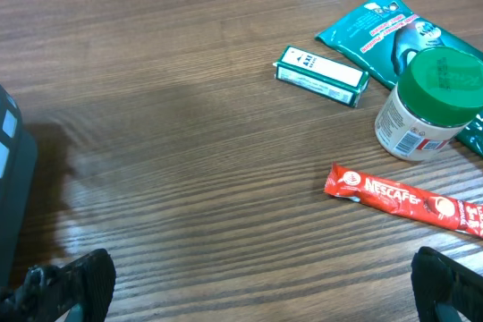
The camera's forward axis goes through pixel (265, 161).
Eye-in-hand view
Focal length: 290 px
If the camera's axes are x forward, y left, z up, what are the coordinates of the lid relative to the camera, in cm?
(21.5, -13.6, 5.5)
camera frame is x forward, y left, z up. where is the green packet, in cm?
(34.6, -14.0, 15.3)
